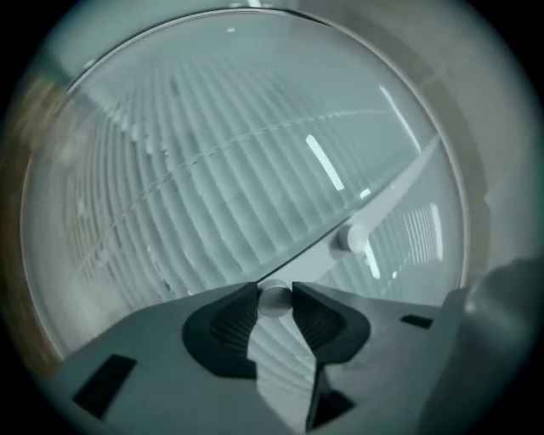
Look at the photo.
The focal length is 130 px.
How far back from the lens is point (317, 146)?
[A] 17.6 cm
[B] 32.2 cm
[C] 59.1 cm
A

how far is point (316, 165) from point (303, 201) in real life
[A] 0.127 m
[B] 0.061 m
B

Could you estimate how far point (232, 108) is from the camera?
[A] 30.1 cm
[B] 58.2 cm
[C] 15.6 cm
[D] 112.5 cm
C

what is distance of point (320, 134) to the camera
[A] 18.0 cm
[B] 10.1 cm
A

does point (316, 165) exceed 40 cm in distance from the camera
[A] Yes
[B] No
B

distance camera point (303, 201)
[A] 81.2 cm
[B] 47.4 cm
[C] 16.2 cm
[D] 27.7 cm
C

